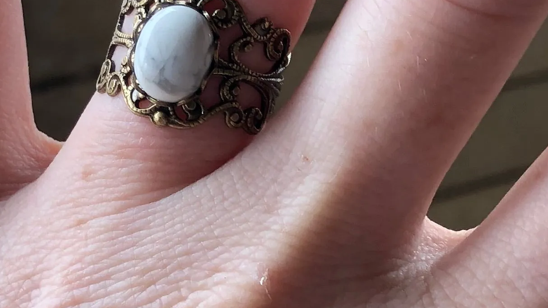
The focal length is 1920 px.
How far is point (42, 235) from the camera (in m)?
0.21
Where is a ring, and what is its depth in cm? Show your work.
Location: (194, 57)
Opposite edges: (113, 35), (282, 80)
Span in pixels = sqrt((282 - 113)**2 + (80 - 35)**2) = 175 px
Real span ~ 1.8 cm
Depth = focal length * real span / span in pixels = 1920 * 1.8 / 175 = 19.7 cm
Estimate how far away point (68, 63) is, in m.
0.26
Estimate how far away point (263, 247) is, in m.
0.20
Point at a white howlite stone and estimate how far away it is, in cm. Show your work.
Location: (173, 53)
Opposite edges: (158, 101), (190, 6)
Span in pixels = sqrt((190 - 158)**2 + (101 - 6)**2) = 100 px
Real span ~ 1.0 cm
Depth = focal length * real span / span in pixels = 1920 * 1.0 / 100 = 19.2 cm
